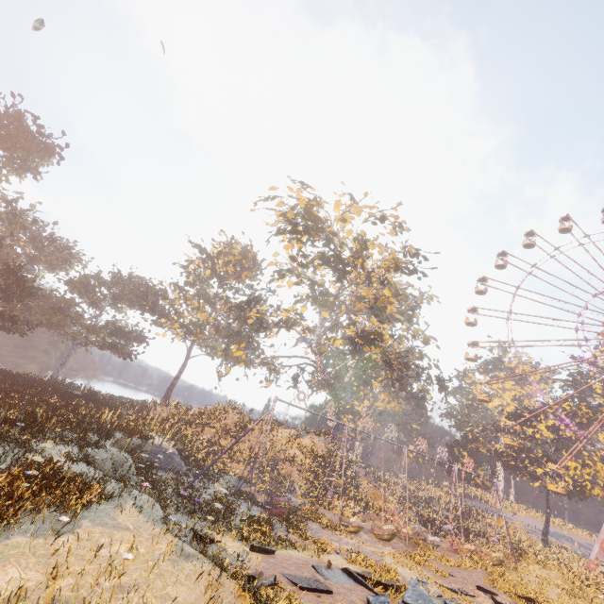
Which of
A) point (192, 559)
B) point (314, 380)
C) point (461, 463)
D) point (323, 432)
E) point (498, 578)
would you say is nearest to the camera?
point (192, 559)

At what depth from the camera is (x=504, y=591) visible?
17.8 metres

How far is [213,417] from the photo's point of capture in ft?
109

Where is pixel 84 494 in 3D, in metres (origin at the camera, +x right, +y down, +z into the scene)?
(-5.74, 5.10, 7.97)

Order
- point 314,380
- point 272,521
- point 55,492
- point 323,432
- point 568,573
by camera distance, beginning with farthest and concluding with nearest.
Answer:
1. point 314,380
2. point 323,432
3. point 568,573
4. point 272,521
5. point 55,492

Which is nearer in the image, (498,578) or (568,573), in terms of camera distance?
(498,578)

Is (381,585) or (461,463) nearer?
(381,585)

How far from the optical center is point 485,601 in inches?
589

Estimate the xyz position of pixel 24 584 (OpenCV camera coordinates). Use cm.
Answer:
(-436, 444, 474)

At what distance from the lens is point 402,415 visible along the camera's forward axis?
65.6m

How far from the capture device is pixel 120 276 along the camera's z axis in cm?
4969

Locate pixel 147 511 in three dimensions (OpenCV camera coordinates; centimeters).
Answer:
(-466, 632, 912)

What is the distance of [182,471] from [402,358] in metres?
24.2

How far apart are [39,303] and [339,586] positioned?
50039mm

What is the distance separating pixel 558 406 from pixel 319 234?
4436 cm

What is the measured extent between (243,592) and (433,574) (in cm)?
1518

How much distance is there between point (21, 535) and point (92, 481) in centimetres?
387

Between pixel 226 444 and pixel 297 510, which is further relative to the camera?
pixel 226 444

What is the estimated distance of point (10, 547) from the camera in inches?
224

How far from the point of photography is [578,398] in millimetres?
62750

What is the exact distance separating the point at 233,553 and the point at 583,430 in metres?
55.0

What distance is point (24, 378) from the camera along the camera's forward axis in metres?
27.8

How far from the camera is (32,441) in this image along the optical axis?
11992 millimetres
